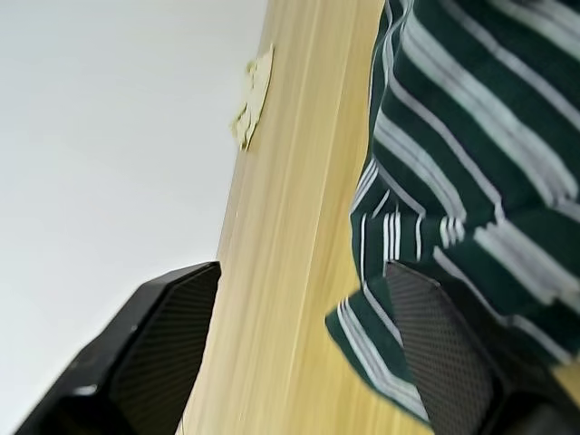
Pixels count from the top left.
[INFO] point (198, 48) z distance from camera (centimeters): 62.1
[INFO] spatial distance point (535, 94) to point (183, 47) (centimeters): 71.3
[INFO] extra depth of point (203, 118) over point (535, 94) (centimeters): 53.8
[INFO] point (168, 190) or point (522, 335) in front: point (522, 335)
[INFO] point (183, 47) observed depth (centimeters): 60.9
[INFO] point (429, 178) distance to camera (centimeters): 12.5
